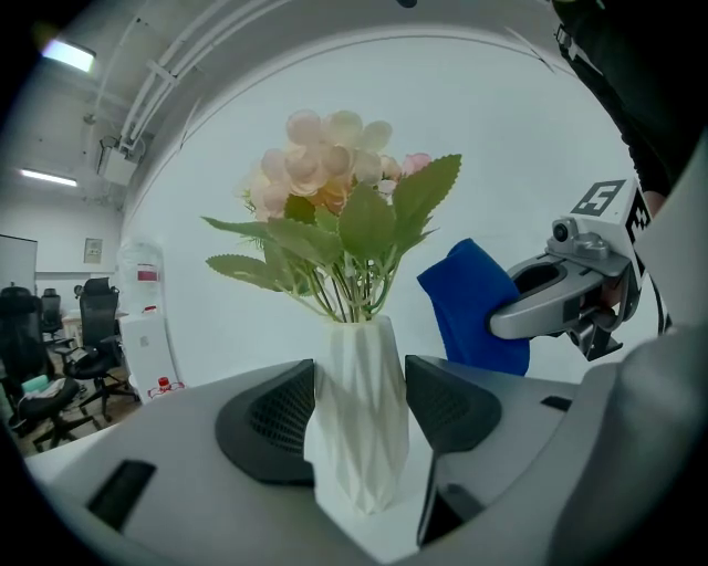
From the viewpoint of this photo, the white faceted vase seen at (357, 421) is 8 centimetres away.
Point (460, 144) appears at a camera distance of 32 centimetres.
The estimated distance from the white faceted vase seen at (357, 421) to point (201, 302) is 79 centimetres.
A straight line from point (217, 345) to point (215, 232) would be 45 centimetres long.
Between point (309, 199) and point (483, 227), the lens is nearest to point (309, 199).
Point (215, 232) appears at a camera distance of 53 centimetres.
